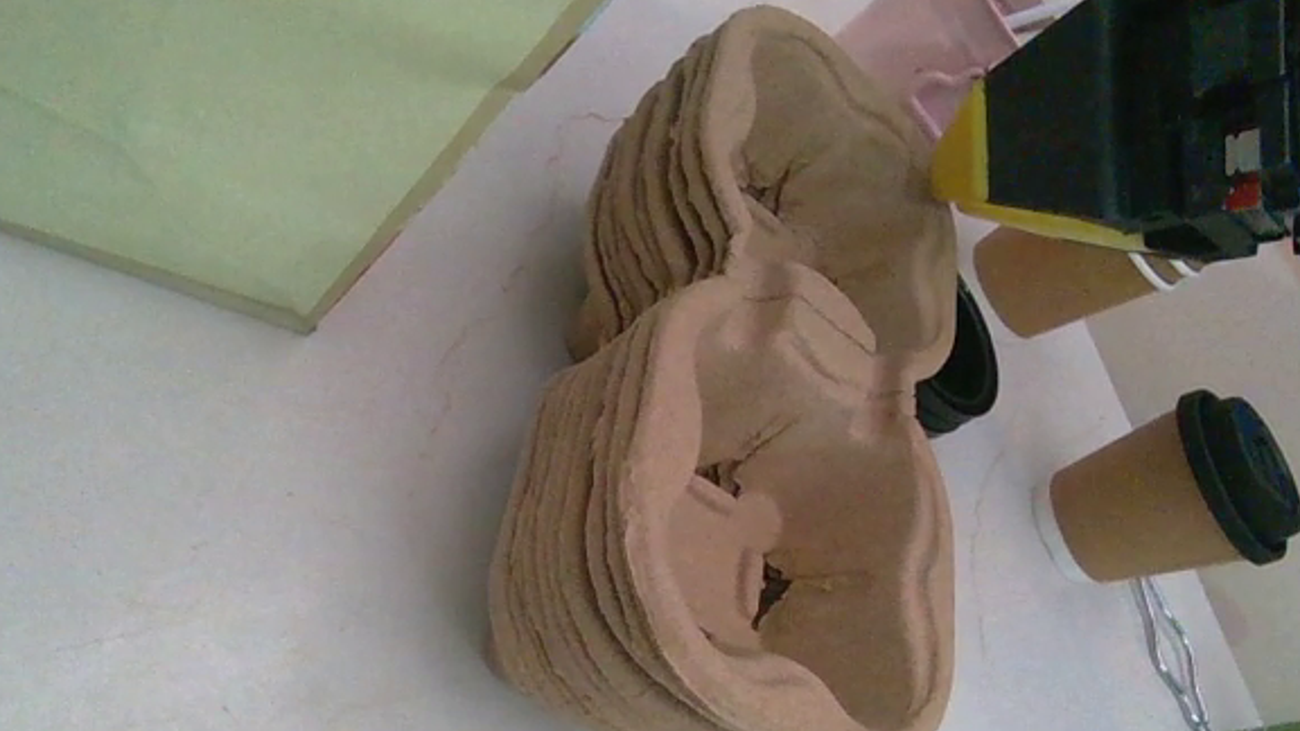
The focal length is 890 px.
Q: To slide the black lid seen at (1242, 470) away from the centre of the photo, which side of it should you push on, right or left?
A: left
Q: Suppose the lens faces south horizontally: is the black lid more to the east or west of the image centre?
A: west
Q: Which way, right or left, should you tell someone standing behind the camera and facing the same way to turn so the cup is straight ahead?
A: right
